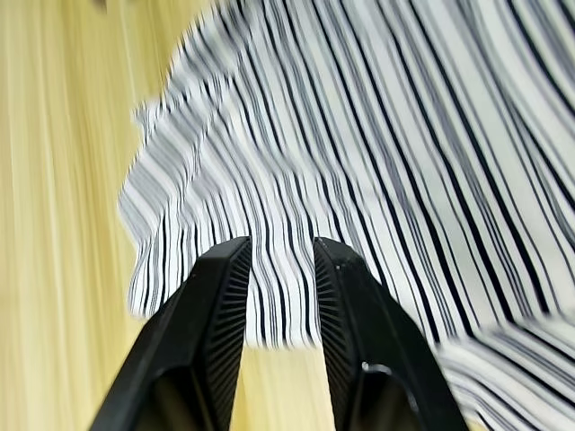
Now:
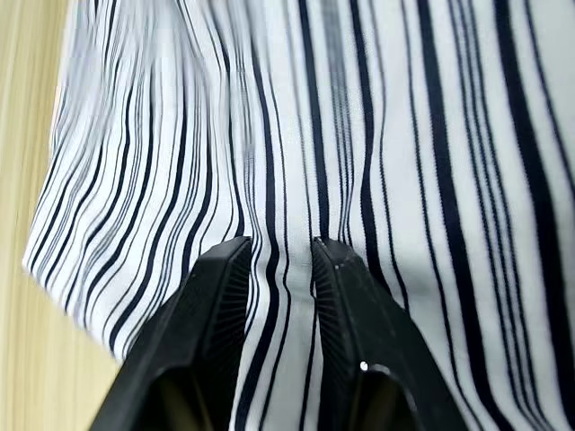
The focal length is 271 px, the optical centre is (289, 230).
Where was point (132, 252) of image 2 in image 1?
hidden
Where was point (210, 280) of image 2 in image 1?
on the gripper
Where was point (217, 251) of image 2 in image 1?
on the gripper
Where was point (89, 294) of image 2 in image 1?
hidden
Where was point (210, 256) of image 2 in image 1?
on the gripper
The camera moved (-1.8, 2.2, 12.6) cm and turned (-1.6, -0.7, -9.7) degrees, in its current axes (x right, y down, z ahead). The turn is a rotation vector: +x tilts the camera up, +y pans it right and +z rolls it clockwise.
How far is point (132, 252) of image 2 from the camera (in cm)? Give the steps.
Same point in image 1: hidden, so can't triangulate
Depth ≈ 14.8 cm
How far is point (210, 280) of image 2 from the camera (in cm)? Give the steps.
Same point in image 1: it moves with the camera, so can't triangulate
Depth ≈ 6.7 cm
